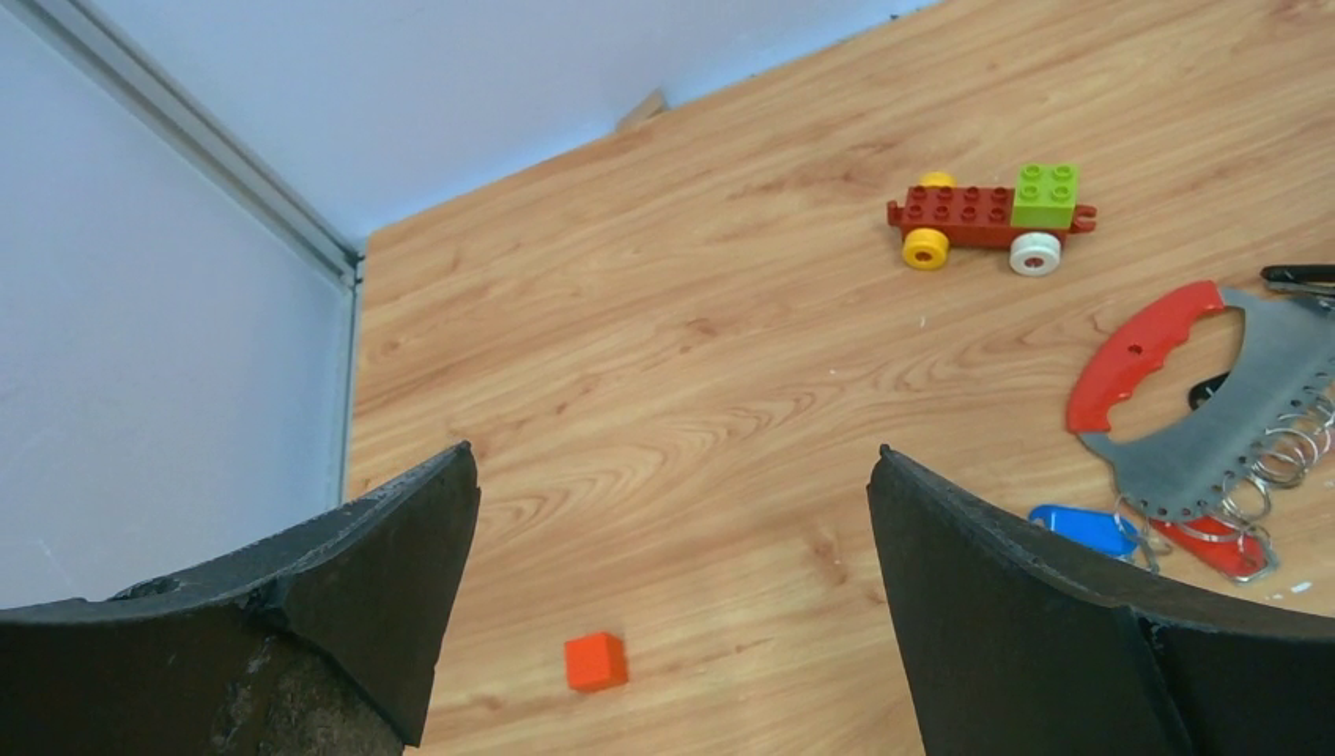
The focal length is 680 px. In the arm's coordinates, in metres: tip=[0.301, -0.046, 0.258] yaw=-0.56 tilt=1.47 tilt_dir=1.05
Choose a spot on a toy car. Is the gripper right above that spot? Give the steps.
Toy car: at (1022, 219)
Spot straight below the gripper: (828, 670)
Error right in the image ≈ 0.146 m
Error up in the image ≈ 0.233 m
Image right, in the arm's axes = (cos(yaw), sin(yaw)) = (cos(-0.56), sin(-0.56)) = (0.847, -0.531)
Image up, in the arm's axes = (-sin(yaw), cos(yaw)) = (0.531, 0.847)
Move = error right × image right + error up × image up = 0.146 × (0.847, -0.531) + 0.233 × (0.531, 0.847) = (0.247, 0.120) m
Goal = tip + move = (0.301, -0.046) + (0.247, 0.120) = (0.548, 0.074) m
Length of the move = √(0.247² + 0.120²) = 0.275 m
Lined up (within 0.02 m)? 0.275 ≥ 0.02, so no
